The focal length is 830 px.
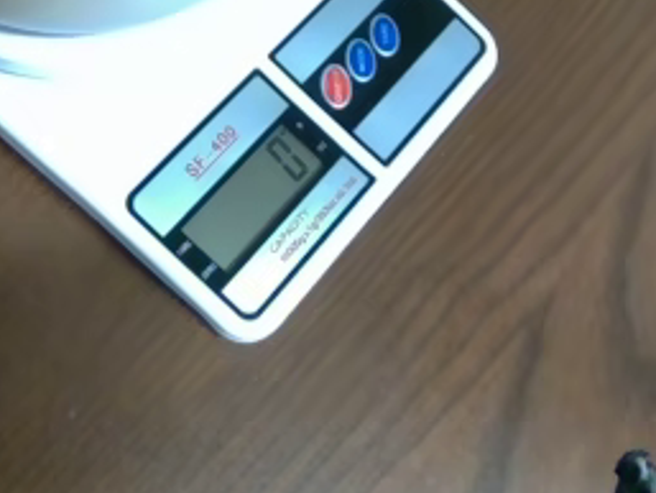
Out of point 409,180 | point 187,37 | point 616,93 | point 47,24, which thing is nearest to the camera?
point 47,24

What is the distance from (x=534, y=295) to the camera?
0.302 meters

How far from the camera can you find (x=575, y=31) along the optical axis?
345mm

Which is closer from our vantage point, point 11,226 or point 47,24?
point 47,24

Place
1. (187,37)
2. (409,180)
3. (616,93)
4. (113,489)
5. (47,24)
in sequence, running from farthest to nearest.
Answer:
(616,93)
(409,180)
(187,37)
(113,489)
(47,24)

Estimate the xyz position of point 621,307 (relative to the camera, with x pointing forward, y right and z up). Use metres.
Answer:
(0.309, 0.103, -0.022)

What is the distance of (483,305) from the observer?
0.296 m

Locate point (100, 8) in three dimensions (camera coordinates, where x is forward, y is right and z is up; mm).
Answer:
(213, -60, 63)

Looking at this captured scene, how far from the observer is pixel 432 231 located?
0.984 ft

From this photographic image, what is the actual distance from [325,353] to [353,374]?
11 mm

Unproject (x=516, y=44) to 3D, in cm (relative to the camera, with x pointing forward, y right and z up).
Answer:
(33.5, 7.3, 7.9)

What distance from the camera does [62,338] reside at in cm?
25.5

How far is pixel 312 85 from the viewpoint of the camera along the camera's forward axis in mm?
284

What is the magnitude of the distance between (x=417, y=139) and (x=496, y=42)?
67mm

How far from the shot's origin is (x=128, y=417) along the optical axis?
0.253 m

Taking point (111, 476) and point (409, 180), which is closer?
point (111, 476)

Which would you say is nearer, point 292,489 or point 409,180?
point 292,489

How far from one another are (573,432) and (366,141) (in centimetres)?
11.9

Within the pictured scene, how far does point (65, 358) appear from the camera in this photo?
0.253 m

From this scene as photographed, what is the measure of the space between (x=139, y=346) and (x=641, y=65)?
230 millimetres

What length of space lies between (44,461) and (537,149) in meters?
0.207

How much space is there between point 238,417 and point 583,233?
144 mm

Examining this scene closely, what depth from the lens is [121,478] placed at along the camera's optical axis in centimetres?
24.7
